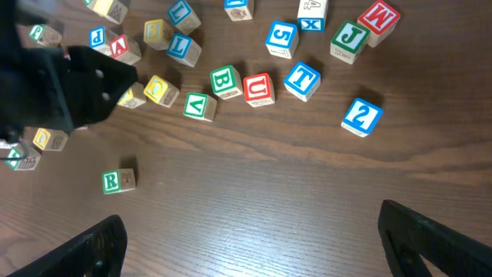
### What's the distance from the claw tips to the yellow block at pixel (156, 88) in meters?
0.283 m.

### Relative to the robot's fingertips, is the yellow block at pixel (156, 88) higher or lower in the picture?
Higher.

